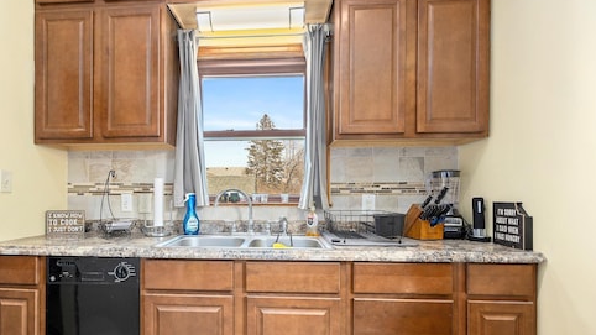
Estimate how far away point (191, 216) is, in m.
2.30
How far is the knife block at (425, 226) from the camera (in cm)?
204.3
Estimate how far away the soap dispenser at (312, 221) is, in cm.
227.7
